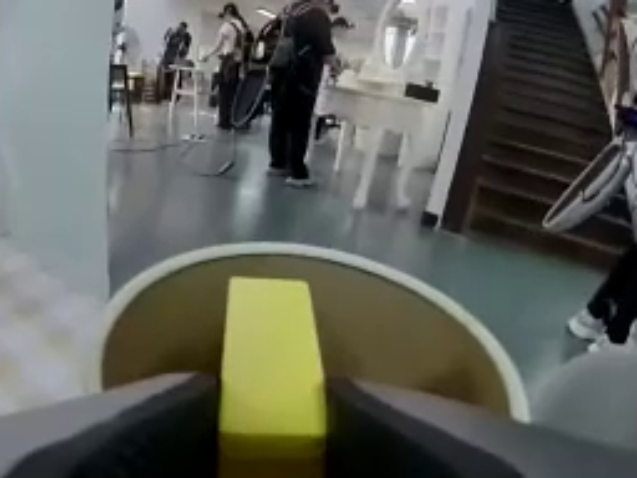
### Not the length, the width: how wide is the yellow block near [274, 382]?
3.1 cm

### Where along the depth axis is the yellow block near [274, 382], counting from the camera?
10.8 cm

